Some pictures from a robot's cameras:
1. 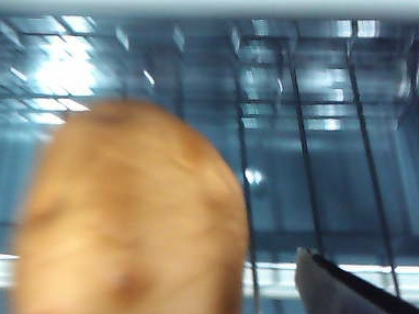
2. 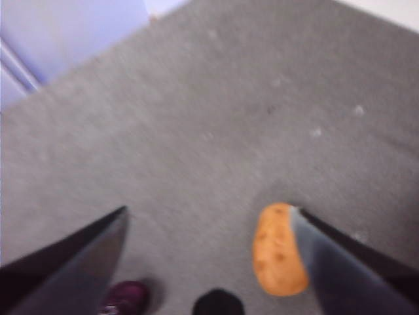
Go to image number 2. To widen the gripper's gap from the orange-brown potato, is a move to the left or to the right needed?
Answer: left
